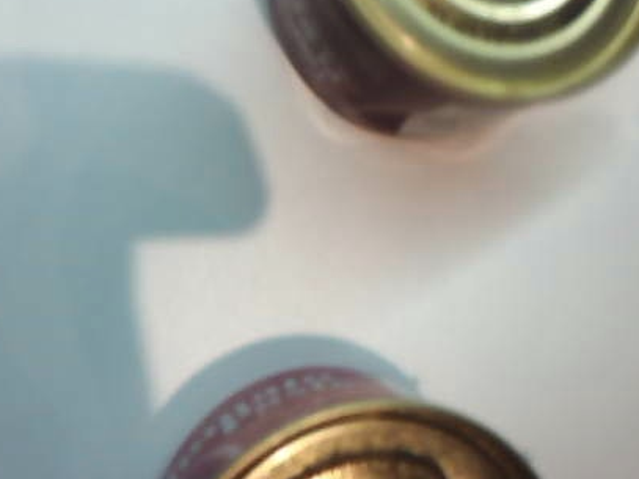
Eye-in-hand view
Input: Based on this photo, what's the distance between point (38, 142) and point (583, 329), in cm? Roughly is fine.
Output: approximately 10cm
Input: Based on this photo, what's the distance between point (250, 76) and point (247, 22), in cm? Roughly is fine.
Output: approximately 1cm
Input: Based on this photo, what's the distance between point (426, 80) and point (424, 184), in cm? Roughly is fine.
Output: approximately 4cm
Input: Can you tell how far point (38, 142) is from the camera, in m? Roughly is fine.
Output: approximately 0.11m
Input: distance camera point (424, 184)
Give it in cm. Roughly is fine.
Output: approximately 13cm
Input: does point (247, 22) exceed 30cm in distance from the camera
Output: no
